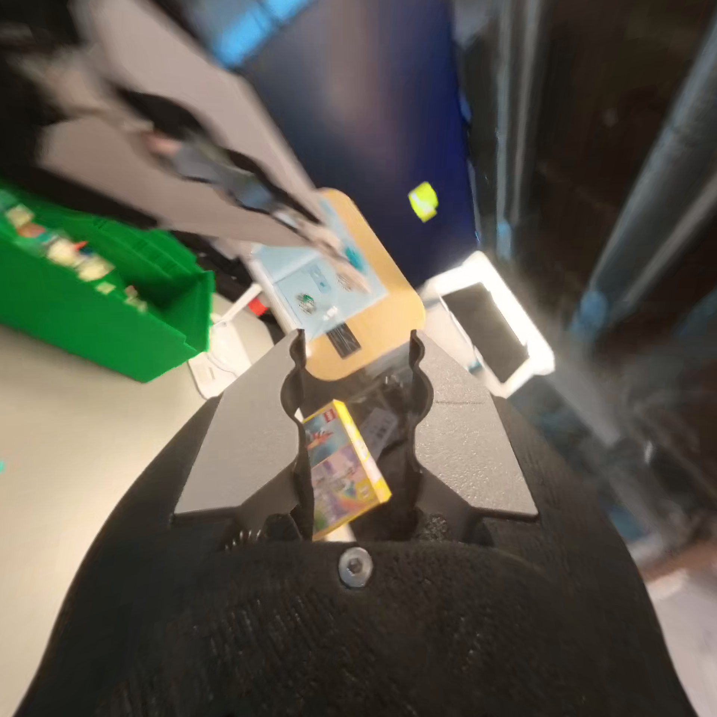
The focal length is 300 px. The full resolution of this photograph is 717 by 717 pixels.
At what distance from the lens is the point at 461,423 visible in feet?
0.27

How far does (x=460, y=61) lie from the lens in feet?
4.03

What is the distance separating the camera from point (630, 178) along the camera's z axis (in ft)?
7.96

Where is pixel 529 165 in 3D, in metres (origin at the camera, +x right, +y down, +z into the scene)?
(1.649, -1.865, 2.903)

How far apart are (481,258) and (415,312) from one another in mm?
134

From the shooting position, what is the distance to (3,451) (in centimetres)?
25.0

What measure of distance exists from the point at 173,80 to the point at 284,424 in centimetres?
13.2

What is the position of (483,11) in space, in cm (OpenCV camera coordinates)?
(86.9, -241.1, 209.2)

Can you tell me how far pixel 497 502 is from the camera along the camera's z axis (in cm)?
6.4

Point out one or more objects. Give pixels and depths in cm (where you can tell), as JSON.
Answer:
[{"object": "wooden board", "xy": [388, 322], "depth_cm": 53.1}, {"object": "green bin", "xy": [97, 329], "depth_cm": 32.6}, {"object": "lego box", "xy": [341, 465], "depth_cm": 52.1}, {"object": "light blue instruction booklet", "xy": [322, 287], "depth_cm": 54.2}, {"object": "white tray", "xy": [535, 349], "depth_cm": 46.5}, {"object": "lego assembly", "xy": [351, 255]}]

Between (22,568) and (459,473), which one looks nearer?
(459,473)

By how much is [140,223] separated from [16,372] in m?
0.30

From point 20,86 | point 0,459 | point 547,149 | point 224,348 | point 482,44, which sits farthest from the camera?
point 547,149

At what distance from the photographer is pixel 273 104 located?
3.692 feet

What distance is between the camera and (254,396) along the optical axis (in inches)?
3.67

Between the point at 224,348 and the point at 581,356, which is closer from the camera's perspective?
the point at 224,348

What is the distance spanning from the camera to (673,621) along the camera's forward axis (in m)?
4.45

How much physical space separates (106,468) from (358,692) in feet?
1.24
